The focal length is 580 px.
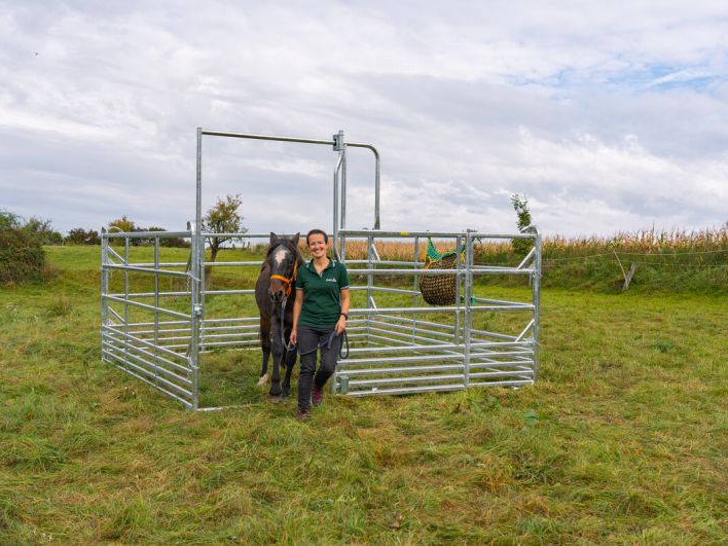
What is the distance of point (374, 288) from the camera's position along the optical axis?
25.7 ft

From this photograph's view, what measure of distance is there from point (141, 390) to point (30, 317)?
6369 millimetres

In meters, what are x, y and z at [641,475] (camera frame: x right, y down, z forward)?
(1.82, 1.33, 3.83)

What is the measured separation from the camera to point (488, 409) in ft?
17.1

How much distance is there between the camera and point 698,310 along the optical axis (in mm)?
12388

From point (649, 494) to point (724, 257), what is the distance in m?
15.1

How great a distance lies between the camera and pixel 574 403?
5.67 m

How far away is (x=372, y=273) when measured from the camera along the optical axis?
568 cm

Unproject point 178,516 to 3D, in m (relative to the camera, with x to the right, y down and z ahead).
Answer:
(-1.01, 1.33, 3.13)

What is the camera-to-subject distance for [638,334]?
9300 mm

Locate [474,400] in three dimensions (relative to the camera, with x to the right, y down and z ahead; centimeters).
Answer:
(104, 120, 546)

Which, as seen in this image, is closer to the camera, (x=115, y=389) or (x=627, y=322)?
(x=115, y=389)

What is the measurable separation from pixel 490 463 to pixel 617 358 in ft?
14.8

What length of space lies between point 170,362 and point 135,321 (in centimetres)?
529

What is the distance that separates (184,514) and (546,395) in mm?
3991

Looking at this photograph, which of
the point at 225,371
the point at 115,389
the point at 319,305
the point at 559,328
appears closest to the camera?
the point at 319,305

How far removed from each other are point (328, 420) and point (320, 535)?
1.78 m

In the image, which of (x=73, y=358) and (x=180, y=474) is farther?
(x=73, y=358)

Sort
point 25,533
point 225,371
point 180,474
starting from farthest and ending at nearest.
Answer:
point 225,371 > point 180,474 > point 25,533

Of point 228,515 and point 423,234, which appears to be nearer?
point 228,515

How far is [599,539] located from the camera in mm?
3047

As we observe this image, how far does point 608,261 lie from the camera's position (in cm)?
1768

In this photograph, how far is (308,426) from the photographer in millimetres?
4526
